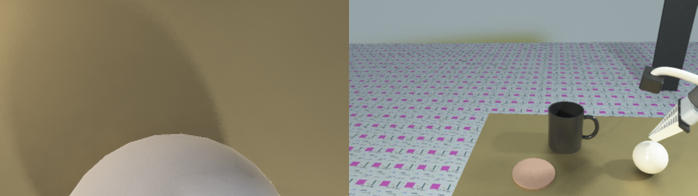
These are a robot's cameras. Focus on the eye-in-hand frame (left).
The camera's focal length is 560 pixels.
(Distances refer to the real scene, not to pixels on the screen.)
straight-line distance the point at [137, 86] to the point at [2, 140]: 1.9 inches
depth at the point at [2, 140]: 7.4 inches
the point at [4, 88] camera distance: 7.5 inches
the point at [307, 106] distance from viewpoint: 7.8 inches
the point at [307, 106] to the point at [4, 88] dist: 4.2 inches
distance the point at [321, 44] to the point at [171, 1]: 2.2 inches
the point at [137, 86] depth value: 7.7 inches
